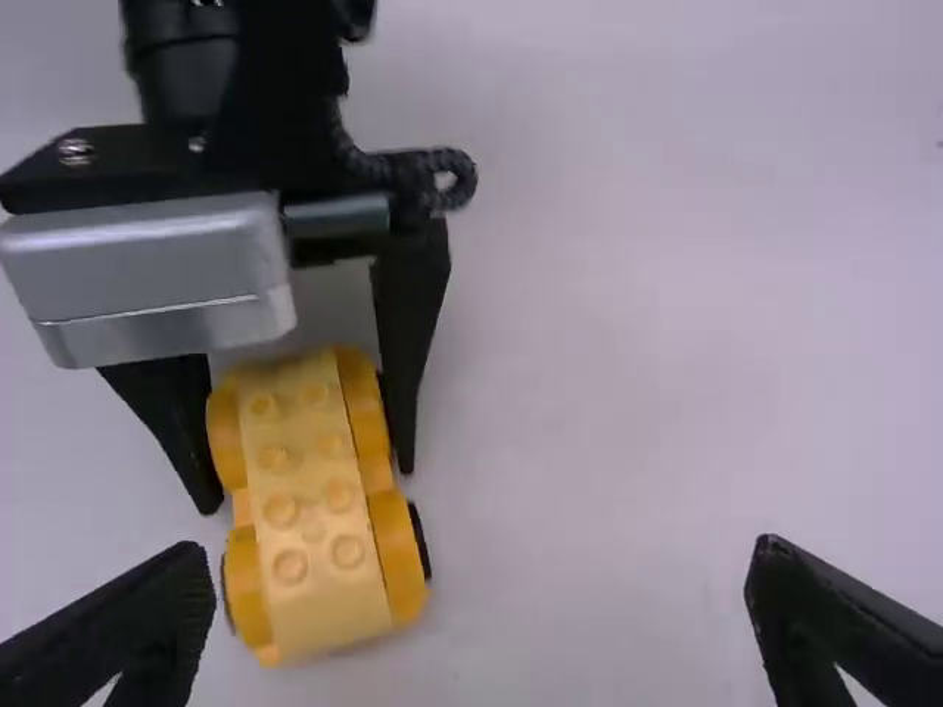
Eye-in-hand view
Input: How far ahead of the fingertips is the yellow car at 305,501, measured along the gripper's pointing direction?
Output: 60 mm.
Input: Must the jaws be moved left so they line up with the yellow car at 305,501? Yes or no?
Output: Yes.
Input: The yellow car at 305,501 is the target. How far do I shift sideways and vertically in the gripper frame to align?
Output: 49 mm left, 35 mm down.
